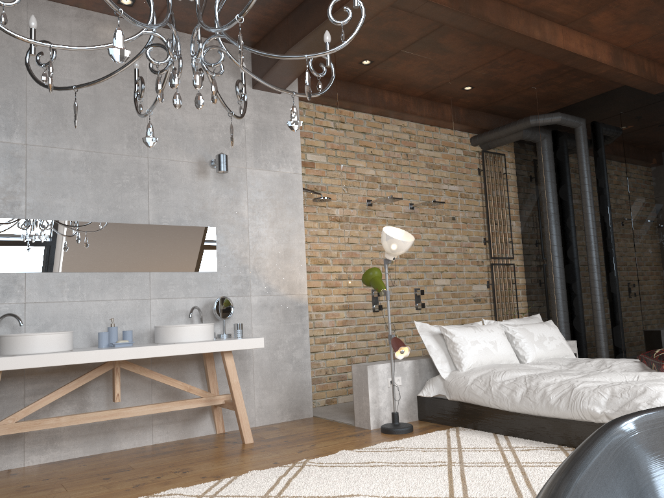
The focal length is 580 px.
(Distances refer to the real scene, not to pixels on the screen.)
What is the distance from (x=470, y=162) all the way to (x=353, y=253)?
1.81 m

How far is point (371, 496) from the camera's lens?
2.84 metres

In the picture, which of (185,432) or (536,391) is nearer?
(536,391)

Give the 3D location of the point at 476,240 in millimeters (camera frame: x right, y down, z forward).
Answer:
(1440, -87, 5739)

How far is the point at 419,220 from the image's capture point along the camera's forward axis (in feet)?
17.5

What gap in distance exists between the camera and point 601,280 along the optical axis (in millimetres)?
6685

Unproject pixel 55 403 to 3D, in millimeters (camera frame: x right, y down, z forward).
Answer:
(-1937, 1079, 4028)

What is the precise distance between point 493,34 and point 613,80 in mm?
1946

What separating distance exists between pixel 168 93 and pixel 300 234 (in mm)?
1668

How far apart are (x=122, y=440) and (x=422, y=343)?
2.60 m

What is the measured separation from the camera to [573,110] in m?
7.20

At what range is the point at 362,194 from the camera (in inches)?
196

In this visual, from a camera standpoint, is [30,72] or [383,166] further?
[383,166]

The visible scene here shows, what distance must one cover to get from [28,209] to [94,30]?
151 cm

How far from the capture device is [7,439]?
3.84 m

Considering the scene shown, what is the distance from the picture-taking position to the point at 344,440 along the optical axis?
417cm

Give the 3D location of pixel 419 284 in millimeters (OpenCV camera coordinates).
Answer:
(794, 328, 5235)

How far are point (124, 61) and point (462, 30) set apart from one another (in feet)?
11.4

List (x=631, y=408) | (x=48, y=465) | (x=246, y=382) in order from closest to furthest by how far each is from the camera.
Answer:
(x=631, y=408), (x=48, y=465), (x=246, y=382)

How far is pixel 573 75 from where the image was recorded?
20.7 feet

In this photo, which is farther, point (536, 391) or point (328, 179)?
point (328, 179)

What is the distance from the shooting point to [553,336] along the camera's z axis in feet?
17.4

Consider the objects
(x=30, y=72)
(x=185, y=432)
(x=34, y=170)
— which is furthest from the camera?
(x=185, y=432)
